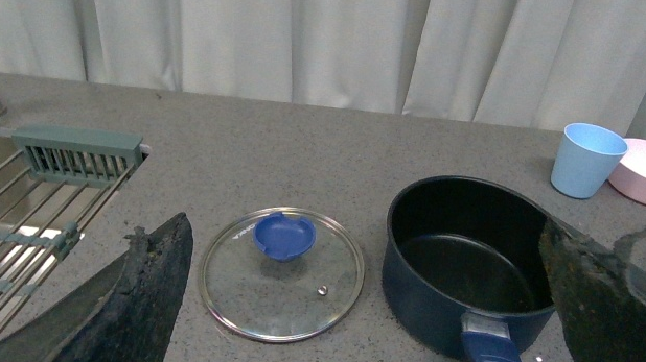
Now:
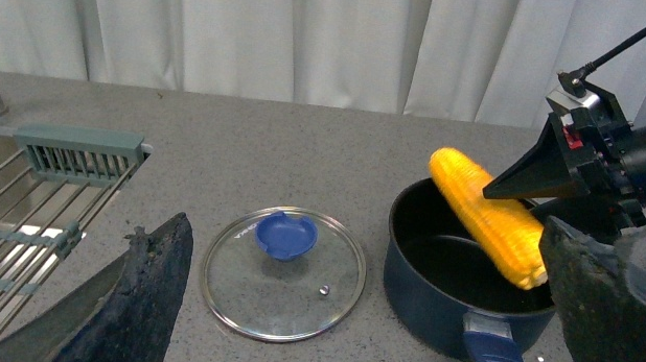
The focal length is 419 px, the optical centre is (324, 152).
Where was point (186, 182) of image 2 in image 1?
[185, 182]
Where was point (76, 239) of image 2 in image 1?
[75, 240]
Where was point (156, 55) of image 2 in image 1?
[154, 56]
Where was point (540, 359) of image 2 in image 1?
[539, 359]
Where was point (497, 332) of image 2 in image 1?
[495, 332]
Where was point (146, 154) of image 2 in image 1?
[145, 155]
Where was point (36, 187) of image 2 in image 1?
[34, 188]
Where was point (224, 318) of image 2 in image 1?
[222, 319]
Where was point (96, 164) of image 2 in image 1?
[95, 165]
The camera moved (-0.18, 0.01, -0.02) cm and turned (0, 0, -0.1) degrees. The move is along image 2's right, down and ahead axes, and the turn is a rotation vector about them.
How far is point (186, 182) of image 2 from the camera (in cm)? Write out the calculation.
Match in image 1: (185, 182)
Lens distortion: small
Without the rotation = (185, 182) rotated by (0, 0, 0.1) degrees = (185, 182)
Parallax in x = 185 - 186 = -1 px, too small to triangulate
Depth ≈ 54.5 cm
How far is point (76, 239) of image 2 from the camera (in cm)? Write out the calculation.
Match in image 1: (75, 240)
Lens distortion: small
Without the rotation = (75, 240) rotated by (0, 0, 0.1) degrees = (75, 240)
Parallax in x = 75 - 76 = -1 px, too small to triangulate
Depth ≈ 49.8 cm
